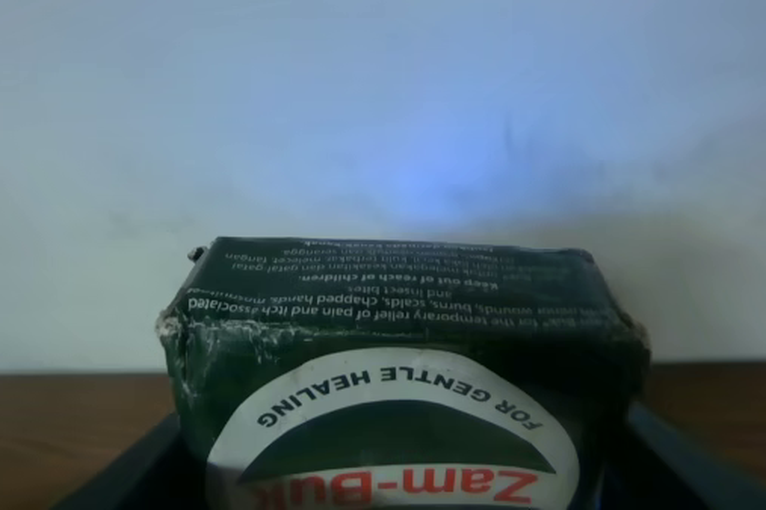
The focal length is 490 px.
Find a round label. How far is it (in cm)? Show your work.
Position in the image: (389, 426)
Edges: (224, 429), (564, 429)
Apparent span = 564 - 224 = 340 px
Physical span ≈ 4.7 cm
Distance = focal length * physical span / apparent span = 490 * 4.7 / 340 = 6.8 cm
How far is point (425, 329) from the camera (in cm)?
6.3
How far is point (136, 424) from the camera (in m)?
0.345
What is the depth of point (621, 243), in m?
0.223
